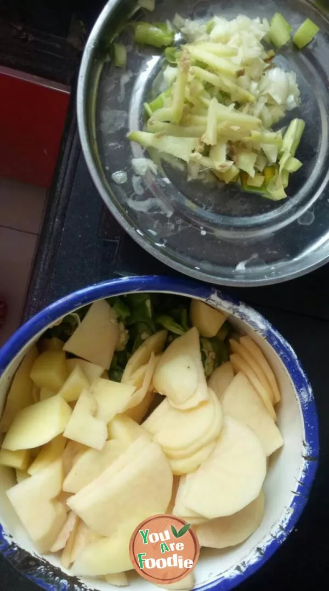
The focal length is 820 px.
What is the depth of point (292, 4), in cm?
58.6
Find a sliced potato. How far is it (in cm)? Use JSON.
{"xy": [126, 488], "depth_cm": 52.4}
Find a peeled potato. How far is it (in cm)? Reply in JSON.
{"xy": [227, 473], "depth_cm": 53.1}
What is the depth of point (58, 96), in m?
0.658
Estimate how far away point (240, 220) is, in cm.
58.1
